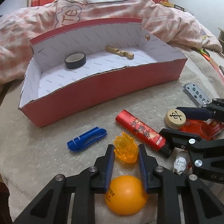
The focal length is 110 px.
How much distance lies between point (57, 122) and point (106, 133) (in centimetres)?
7.5

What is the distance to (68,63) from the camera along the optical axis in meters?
0.21

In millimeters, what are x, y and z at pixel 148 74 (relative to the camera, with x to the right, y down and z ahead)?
(55, -60, 161)

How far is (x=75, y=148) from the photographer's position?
0.12m

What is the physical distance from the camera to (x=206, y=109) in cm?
11.4

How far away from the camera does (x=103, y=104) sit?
16.6 centimetres

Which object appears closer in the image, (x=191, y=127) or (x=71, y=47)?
(x=191, y=127)

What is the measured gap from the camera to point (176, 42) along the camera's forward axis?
1.063 feet

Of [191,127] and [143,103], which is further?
[143,103]

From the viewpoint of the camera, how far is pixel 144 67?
0.480 ft

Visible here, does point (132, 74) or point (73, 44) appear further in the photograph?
point (73, 44)

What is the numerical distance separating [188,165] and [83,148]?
0.13 m

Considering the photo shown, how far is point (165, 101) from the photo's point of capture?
0.17m

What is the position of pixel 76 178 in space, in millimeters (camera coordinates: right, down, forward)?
(-29, 49, 72)

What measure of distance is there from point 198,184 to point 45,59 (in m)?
0.33

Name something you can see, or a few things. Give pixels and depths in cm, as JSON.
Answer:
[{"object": "cream blanket", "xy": [40, 156], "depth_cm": 12.0}]

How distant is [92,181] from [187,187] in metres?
0.07

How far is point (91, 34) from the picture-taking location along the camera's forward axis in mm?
218
